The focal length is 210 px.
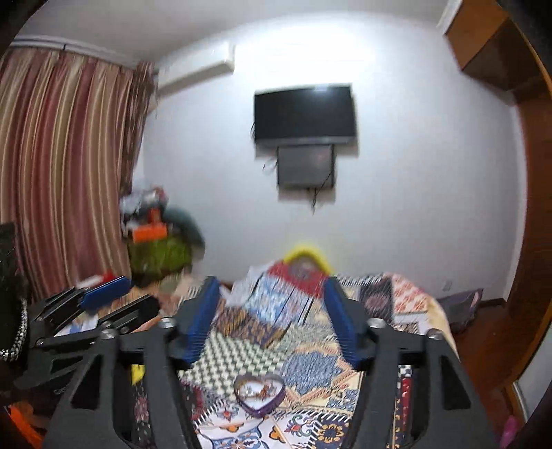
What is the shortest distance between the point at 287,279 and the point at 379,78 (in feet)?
5.110

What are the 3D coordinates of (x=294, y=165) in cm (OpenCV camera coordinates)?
(17.7, -43.3, 143.1)

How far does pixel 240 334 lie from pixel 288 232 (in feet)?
3.634

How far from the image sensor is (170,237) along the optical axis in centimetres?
161.3

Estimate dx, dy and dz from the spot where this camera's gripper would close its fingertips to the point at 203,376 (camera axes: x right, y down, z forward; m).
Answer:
(-0.149, 0.299, 0.251)

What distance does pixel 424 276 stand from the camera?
130.5 cm

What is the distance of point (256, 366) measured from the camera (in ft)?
1.359

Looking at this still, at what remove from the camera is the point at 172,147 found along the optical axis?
5.977 feet

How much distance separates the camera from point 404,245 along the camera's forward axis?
1.331 metres

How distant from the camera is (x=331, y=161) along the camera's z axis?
134.7cm

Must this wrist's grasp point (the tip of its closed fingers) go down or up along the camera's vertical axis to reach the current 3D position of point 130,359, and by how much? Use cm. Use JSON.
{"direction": "down", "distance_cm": 1.9}

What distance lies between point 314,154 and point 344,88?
22.13 inches

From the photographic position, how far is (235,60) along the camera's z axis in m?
1.462

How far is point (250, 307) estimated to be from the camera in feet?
2.177

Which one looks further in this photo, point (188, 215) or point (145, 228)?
point (188, 215)

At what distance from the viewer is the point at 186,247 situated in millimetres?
1805

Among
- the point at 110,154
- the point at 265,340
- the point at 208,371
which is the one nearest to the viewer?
the point at 208,371

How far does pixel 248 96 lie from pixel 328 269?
151.4 cm

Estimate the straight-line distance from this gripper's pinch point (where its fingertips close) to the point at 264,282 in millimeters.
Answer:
671

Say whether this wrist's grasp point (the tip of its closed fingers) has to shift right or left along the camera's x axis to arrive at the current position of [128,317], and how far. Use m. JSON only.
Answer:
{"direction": "left", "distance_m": 0.098}

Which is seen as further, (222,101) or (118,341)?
(222,101)

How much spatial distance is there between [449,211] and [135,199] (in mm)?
2688

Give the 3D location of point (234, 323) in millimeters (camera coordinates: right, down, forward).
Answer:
(-103, 289, 597)

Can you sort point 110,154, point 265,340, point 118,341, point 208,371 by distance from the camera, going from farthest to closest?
point 110,154 > point 265,340 > point 208,371 > point 118,341

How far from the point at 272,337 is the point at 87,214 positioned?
176.4cm

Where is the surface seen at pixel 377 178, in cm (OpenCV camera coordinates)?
(75.8, -34.7, 132.2)

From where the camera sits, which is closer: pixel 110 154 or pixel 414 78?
pixel 414 78
